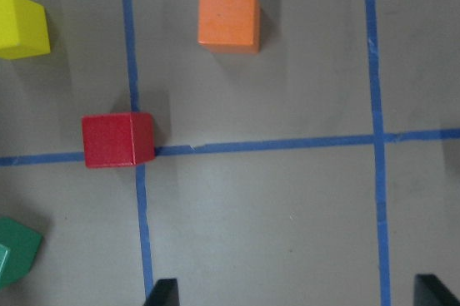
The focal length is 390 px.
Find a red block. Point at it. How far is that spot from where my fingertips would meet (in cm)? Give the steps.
Where the fingertips would meet: pixel (294, 287), depth ≈ 16.0 cm
Red block: pixel (117, 139), depth ≈ 35.1 cm
Forward = object depth − fingertip depth = 35.1 − 16.0 = 19.1 cm
Right of the fingertips ≈ -14.8 cm
Down from the fingertips ≈ -6.3 cm
Straight-line distance = √(forward² + right² + down²) = √(19.1² + (-14.8)² + (-6.3)²) = 25.0 cm
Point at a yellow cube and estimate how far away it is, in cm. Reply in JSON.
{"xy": [22, 21], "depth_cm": 36.0}
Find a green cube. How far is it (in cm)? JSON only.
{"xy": [17, 241], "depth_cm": 38.8}
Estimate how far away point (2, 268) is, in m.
0.37
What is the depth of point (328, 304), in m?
0.40
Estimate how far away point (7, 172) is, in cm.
41.6
